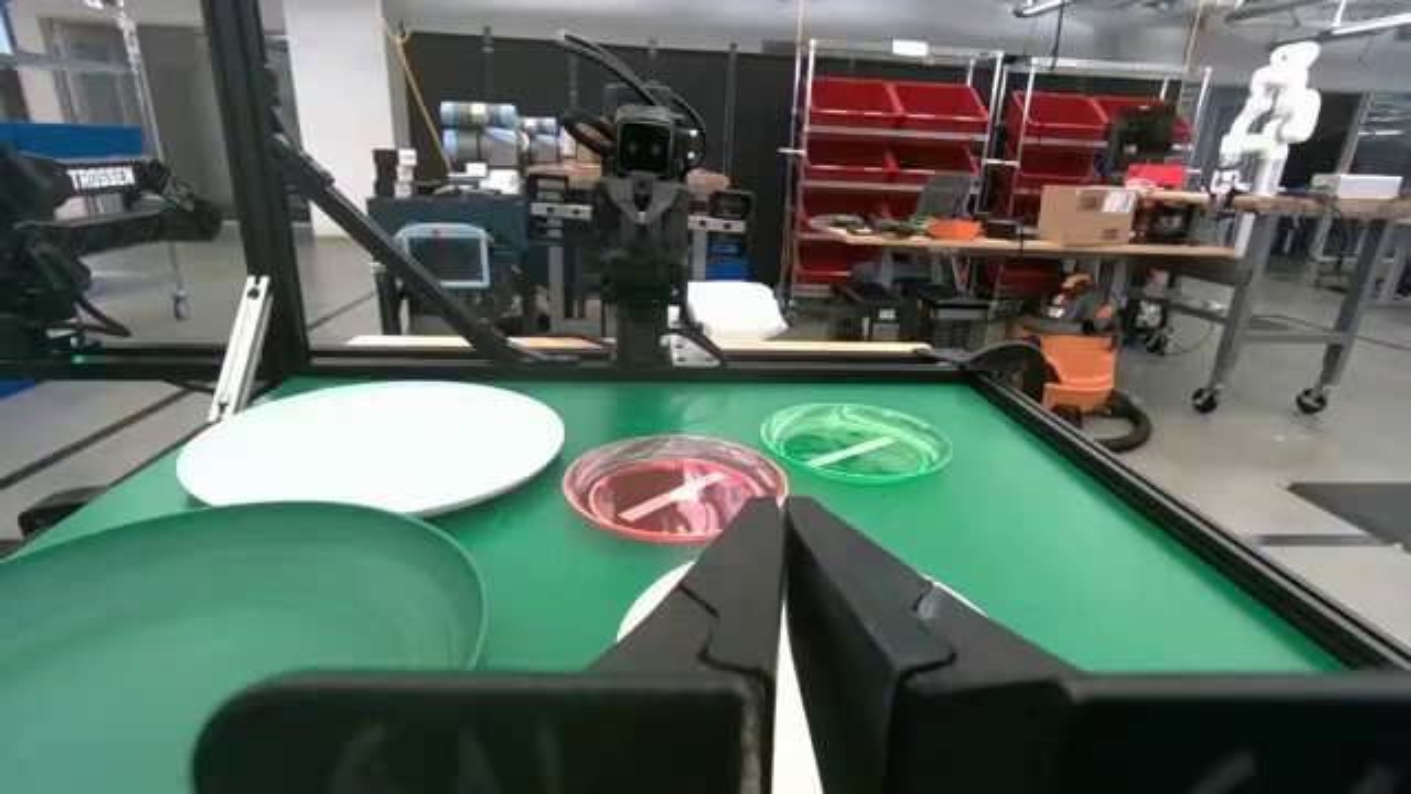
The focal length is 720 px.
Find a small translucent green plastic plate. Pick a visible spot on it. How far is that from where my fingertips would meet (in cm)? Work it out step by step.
Where the fingertips would meet: pixel (778, 523), depth: about 10.9 cm
Small translucent green plastic plate: pixel (849, 442), depth: about 60.1 cm
Forward = object depth - fingertip depth = 60.1 - 10.9 = 49.2 cm
Right of the fingertips: about 10.8 cm
Down from the fingertips: about 1.6 cm
Straight-line distance = sqrt(forward^2 + right^2 + down^2) = sqrt(49.2^2 + 10.8^2 + 1.6^2) = 50.4 cm
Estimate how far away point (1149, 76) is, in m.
4.645
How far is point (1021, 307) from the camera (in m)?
3.470
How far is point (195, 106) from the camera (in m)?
4.098
